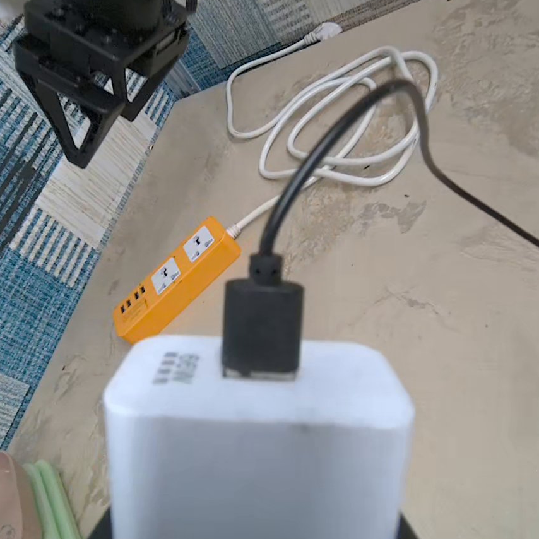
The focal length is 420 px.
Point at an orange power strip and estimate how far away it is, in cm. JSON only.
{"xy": [205, 255], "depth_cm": 45.1}
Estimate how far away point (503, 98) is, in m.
0.38
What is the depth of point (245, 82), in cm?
65.9
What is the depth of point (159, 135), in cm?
73.6
